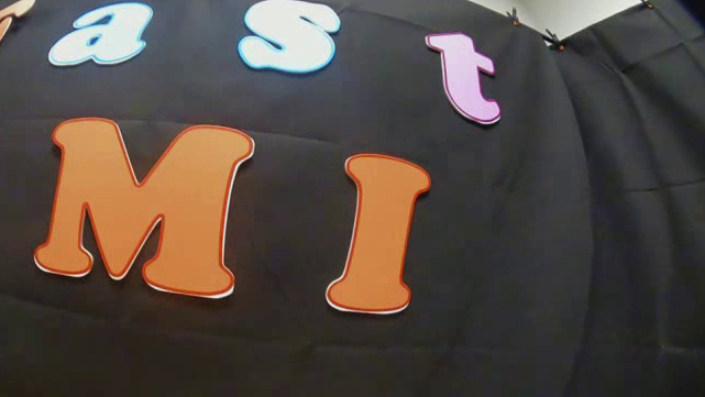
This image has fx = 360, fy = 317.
Prompt: Give me the depth of the spot at (122, 348). Roughly is fine.
Response: 44 centimeters or so.

Prompt: Depth-wise, the spot at (150, 11) or the spot at (381, 19): which comes first?
Response: The spot at (150, 11), by the look of it.

Prompt: Depth to the spot at (41, 254), please. Roughly is fine.
Response: Estimated at 42 centimeters.

Prompt: How far apart, point to point, are the spot at (150, 280) and the spot at (234, 166)? Roughly is fine.
Response: The distance is about 25 centimeters.

Prompt: Let me know the depth of the spot at (234, 166). Roughly is fine.
Response: The spot at (234, 166) sits about 55 centimeters away.

Prompt: What's the range from the camera to the spot at (150, 280)? Roughly is fine.
Response: Roughly 47 centimeters.

